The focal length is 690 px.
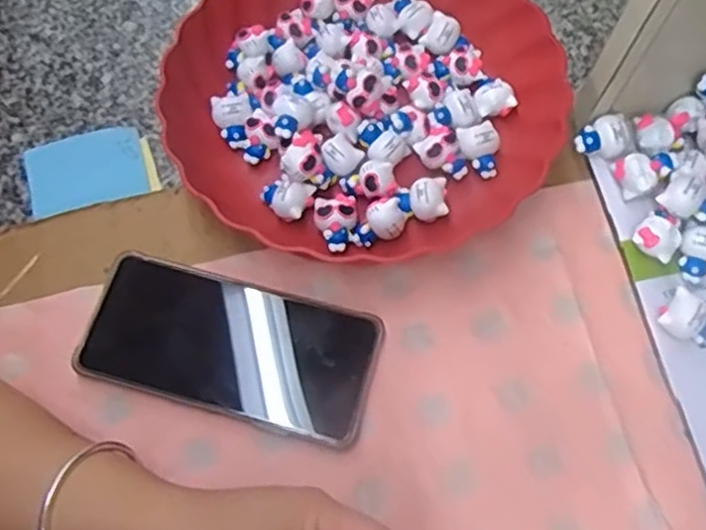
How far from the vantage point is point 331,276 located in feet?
1.37

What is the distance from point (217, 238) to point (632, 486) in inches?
10.92

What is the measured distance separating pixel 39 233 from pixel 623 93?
0.37 m

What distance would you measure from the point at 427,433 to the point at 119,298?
0.19m

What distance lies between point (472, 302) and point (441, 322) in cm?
2.3

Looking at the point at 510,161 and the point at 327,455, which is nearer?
the point at 327,455

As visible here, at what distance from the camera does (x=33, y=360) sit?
0.39m

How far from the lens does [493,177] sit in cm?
43.9

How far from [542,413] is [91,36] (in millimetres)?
395

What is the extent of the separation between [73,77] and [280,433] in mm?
286

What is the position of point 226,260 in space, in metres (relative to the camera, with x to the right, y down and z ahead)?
(-0.077, -0.003, 0.423)

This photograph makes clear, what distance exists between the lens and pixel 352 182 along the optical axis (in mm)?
425

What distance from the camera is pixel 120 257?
41.5 cm

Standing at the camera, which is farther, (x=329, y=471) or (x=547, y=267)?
(x=547, y=267)

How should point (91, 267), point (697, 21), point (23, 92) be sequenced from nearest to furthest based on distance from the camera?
point (697, 21), point (91, 267), point (23, 92)

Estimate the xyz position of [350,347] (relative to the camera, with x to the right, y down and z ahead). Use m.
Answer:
(-0.001, 0.047, 0.396)

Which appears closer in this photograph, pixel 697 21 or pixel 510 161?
pixel 697 21

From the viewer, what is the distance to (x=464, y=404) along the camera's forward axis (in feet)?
1.30

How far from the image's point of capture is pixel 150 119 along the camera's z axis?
0.47 m

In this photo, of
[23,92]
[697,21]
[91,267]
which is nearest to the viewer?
[697,21]

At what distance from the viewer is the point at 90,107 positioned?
47.0cm

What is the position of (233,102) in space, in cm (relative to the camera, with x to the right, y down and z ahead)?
(-7.7, -10.5, 44.8)

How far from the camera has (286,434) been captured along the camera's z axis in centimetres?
38.1
